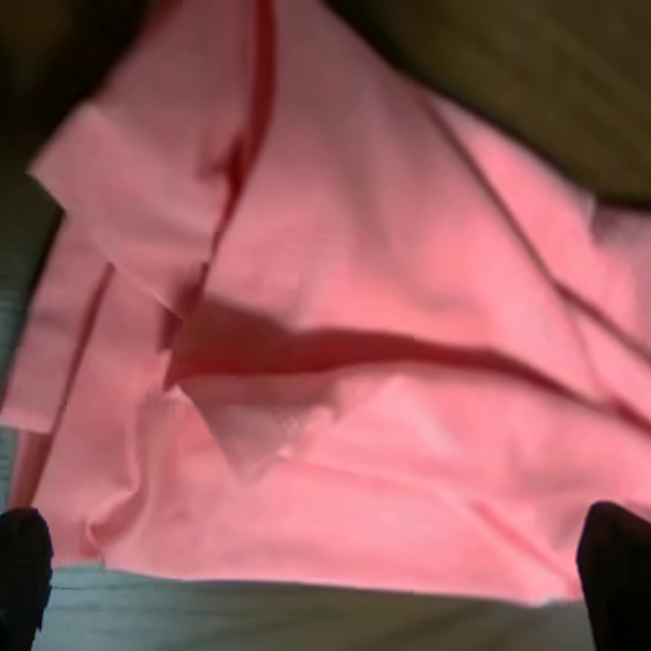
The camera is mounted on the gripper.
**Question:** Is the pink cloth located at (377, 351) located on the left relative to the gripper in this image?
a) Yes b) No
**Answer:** b)

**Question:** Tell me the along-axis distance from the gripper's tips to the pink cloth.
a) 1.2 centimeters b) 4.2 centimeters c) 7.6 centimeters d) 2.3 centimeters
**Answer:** c)

